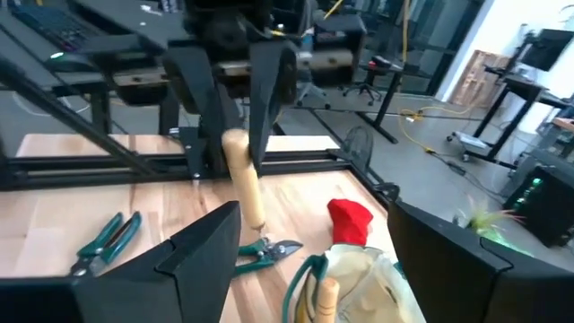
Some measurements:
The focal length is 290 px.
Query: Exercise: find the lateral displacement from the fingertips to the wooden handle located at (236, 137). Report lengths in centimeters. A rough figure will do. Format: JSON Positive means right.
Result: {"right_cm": -4}
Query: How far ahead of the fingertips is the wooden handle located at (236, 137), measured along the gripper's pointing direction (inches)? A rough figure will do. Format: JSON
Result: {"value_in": 3}
